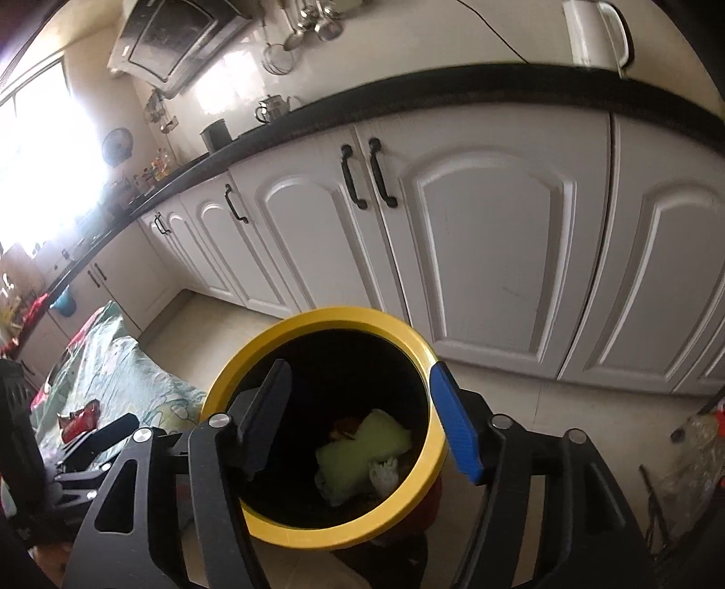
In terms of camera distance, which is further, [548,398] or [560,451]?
[548,398]

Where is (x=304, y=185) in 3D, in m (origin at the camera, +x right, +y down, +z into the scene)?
(-0.116, -0.232, 0.538)

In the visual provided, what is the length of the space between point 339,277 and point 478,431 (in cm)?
64.4

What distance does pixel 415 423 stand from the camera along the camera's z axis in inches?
13.46

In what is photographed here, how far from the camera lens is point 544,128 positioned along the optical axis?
0.830 feet

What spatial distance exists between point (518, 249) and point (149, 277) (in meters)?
1.91

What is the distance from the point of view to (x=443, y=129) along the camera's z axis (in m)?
0.33

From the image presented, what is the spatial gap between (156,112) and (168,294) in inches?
56.24

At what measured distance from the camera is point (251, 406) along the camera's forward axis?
8.5 cm

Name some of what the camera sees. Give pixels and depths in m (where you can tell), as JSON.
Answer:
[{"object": "green wrapper", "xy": [358, 449], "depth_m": 0.367}, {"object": "clear plastic bag", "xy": [698, 453]}]

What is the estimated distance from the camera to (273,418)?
0.09 metres

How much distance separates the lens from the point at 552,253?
1.220ft

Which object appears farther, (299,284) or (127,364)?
(299,284)

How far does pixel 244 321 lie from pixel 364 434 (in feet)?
3.57

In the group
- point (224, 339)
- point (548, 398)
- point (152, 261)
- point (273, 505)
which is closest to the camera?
point (273, 505)

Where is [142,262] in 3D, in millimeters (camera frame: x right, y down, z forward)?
(-1372, -224, 1350)

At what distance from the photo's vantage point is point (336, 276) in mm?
707

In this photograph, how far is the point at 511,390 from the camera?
659 millimetres
